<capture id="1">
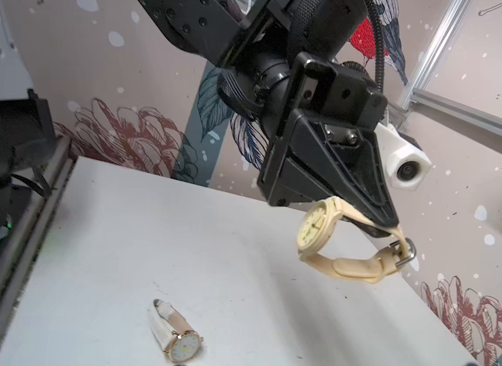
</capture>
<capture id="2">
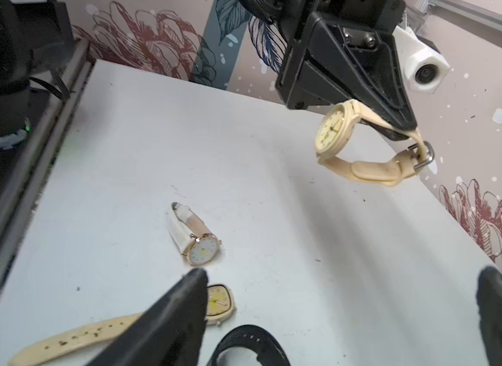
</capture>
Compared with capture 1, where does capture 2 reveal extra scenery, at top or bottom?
bottom

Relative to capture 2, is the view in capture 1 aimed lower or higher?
higher

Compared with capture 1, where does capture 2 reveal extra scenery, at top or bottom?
bottom

